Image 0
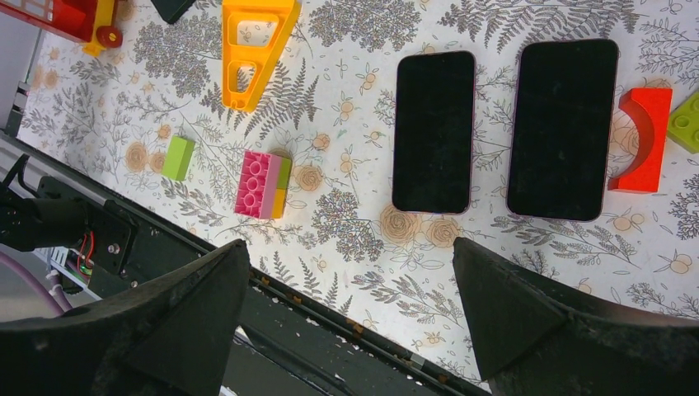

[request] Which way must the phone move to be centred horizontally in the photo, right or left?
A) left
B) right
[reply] A
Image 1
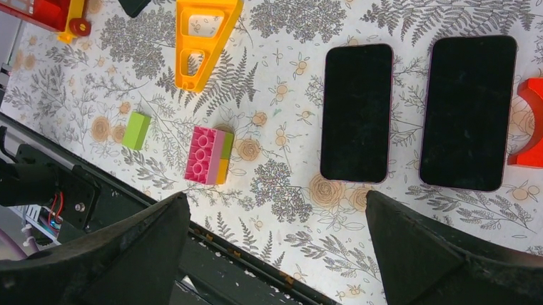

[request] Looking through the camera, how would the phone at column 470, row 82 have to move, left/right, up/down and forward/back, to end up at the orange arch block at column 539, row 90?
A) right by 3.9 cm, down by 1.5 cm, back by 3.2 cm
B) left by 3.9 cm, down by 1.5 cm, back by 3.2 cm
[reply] A
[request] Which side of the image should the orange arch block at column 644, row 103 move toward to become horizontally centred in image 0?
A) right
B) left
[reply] B
